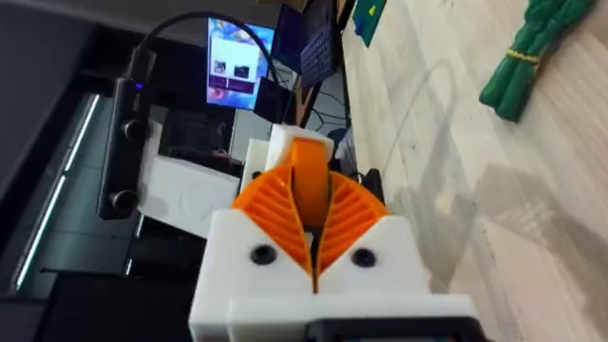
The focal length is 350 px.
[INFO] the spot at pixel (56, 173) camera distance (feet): 9.8
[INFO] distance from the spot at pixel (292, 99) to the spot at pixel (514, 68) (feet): 6.8
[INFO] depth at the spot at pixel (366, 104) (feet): 2.0
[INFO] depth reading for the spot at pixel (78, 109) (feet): 10.2
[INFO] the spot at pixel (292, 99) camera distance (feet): 7.5
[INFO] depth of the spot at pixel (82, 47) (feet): 9.8
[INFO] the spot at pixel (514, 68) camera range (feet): 0.8
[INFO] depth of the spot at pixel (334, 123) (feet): 10.3
